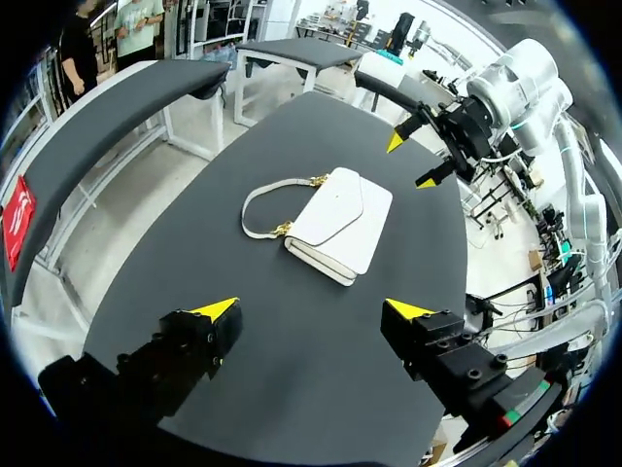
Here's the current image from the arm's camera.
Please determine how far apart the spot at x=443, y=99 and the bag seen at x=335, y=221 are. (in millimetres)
4932
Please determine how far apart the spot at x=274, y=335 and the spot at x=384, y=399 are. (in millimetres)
233
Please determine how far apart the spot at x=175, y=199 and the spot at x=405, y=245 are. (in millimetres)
498
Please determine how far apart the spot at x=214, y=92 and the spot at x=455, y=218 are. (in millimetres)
1260
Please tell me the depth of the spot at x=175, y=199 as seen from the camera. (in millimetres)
343
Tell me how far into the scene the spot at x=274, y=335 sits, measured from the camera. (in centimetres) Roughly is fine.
28
